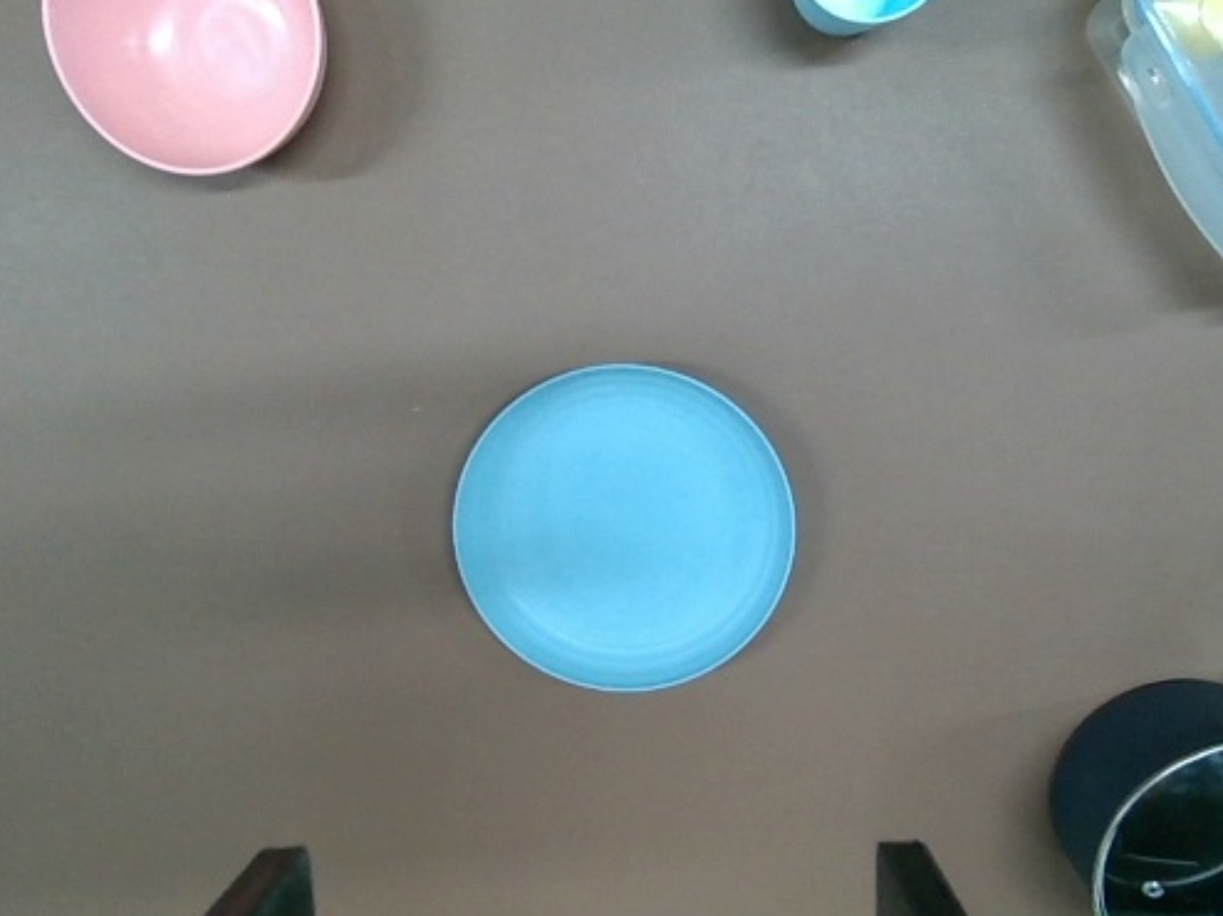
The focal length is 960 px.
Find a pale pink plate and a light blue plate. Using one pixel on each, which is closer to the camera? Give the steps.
Pale pink plate: at (186, 33), depth ≈ 51.2 cm
Light blue plate: at (625, 503), depth ≈ 57.9 cm
Comparison: 51.2 < 57.9
Closer: pale pink plate
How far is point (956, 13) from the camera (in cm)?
50.6
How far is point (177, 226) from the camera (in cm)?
54.5
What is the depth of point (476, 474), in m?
0.567
